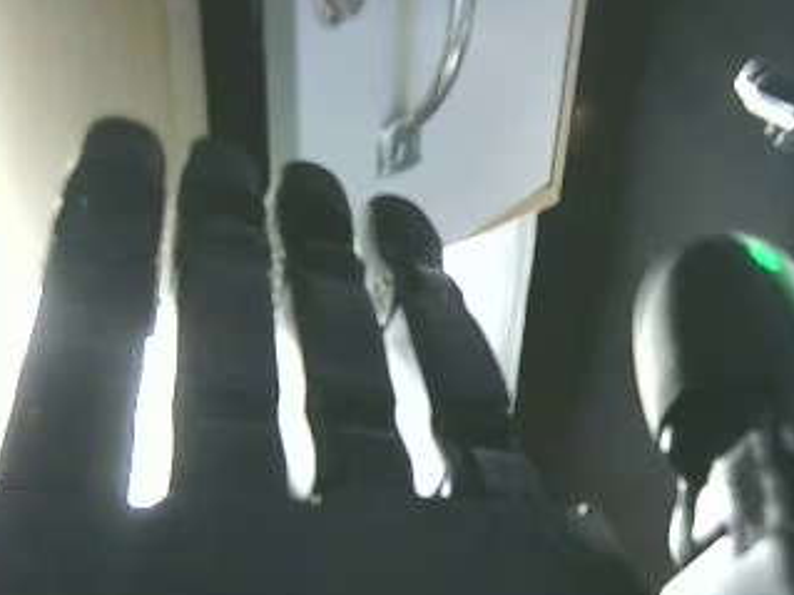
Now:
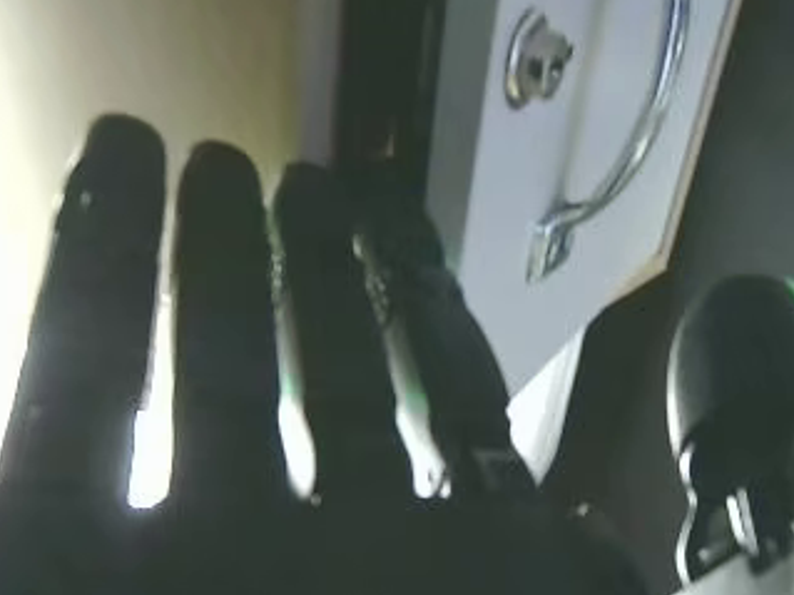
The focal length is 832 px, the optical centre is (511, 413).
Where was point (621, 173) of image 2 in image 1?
[438, 82]
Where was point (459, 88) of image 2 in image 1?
[279, 7]
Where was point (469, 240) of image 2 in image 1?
[308, 128]
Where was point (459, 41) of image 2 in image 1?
out of view
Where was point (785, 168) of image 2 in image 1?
[703, 126]
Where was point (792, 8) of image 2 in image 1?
out of view
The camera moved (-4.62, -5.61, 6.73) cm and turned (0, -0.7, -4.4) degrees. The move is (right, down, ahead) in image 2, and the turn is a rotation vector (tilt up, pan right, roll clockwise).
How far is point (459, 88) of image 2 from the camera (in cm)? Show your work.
Match in image 1: (279, 7)
Lens distortion: small
Corrected for the turn = (279, 7) rotated by (0, 0.7, 4.4) degrees = (322, -8)
Disparity in x = 322 - 459 = -137 px
Pixels from centre = 322 - 511 = -189 px
Depth = (focal length × move right - pixels from centre × move ahead) / disparity = (832 × (-4.62) - (-189) × 6.73) / (-137) = (-3843.84 - (-1271.97)) / (-137) = -2571.87 / (-137) = 18.8 cm
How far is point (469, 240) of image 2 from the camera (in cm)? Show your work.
Match in image 1: (308, 128)
Lens distortion: small
Corrected for the turn = (308, 128) rotated by (0, 0.7, 4.4) degrees = (341, 114)
Disparity in x = 341 - 469 = -128 px
Pixels from centre = 341 - 511 = -170 px
Depth = (focal length × move right - pixels from centre × move ahead) / disparity = (832 × (-4.62) - (-170) × 6.73) / (-128) = (-3843.84 - (-1144.1)) / (-128) = -2699.74 / (-128) = 21.1 cm
